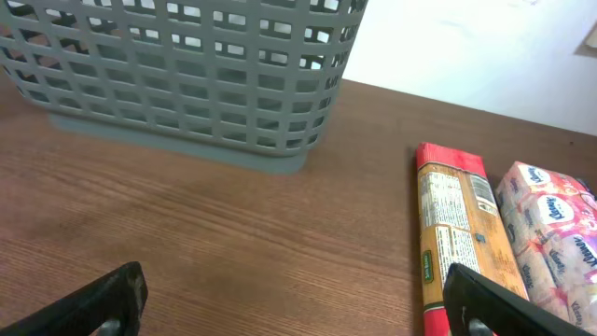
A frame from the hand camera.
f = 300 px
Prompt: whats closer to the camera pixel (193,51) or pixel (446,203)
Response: Going with pixel (193,51).

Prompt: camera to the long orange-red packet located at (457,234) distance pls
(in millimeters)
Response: Its depth is about 281 mm.

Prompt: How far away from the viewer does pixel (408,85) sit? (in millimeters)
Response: Roughly 583 mm.

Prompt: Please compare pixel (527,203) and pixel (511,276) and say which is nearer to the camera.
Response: Looks like pixel (511,276).

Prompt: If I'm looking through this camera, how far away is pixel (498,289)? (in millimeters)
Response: Somewhere near 73 mm.

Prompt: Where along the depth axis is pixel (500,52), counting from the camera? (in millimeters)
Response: 513 mm or so.

